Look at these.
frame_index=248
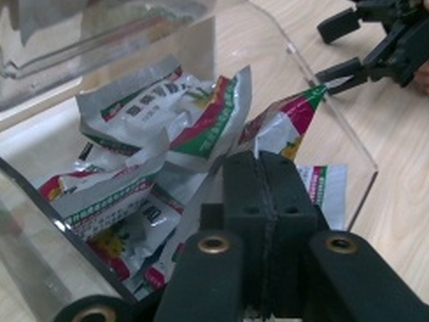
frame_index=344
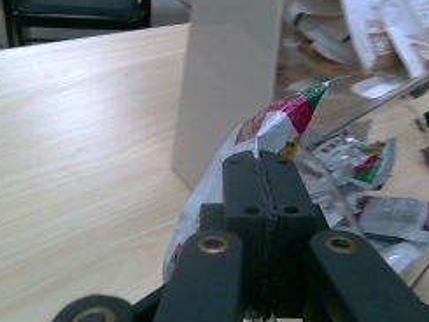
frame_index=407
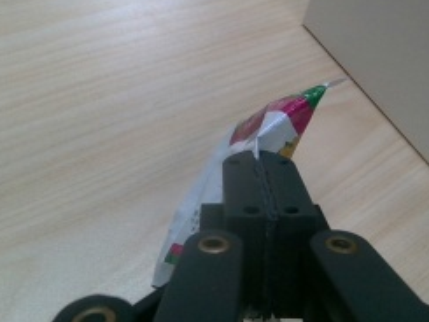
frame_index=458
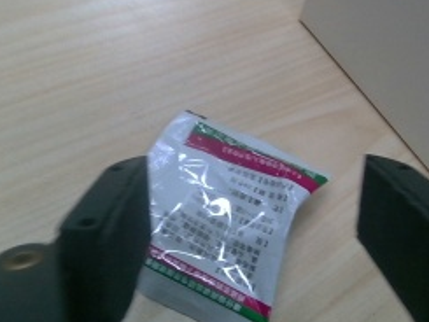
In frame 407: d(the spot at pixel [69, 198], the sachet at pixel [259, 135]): 0.087 m.
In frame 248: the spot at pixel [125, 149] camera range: 0.180 m.
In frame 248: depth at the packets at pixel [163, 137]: 0.165 m.
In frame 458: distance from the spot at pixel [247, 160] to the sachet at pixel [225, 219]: 0.026 m.
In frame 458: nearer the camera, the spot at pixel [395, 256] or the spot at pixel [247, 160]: The spot at pixel [395, 256].
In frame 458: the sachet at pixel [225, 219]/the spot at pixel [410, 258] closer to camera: The spot at pixel [410, 258].
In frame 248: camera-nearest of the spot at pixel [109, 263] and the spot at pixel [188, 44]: The spot at pixel [109, 263].
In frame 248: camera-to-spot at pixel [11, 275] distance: 0.152 m.
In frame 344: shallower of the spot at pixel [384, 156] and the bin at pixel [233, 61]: The bin at pixel [233, 61].
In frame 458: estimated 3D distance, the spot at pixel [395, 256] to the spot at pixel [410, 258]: 0.006 m.
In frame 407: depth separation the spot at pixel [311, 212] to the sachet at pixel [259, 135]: 0.047 m.
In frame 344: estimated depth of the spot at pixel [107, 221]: 0.311 m.
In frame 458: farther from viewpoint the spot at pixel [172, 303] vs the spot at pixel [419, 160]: The spot at pixel [419, 160].
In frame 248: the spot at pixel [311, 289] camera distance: 0.073 m.
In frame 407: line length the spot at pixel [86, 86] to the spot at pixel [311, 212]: 0.149 m.
